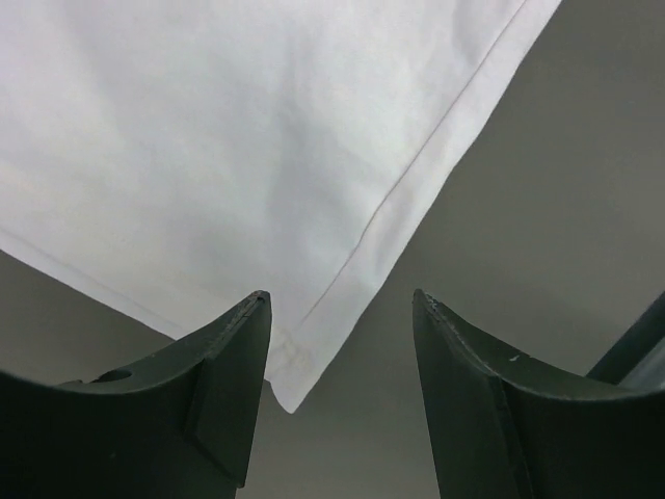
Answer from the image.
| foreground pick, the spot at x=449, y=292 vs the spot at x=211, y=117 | the spot at x=211, y=117 |
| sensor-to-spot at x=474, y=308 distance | 8.1 inches |
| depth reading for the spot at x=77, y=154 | 7.1 inches |
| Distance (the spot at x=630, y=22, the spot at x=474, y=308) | 5.5 inches |
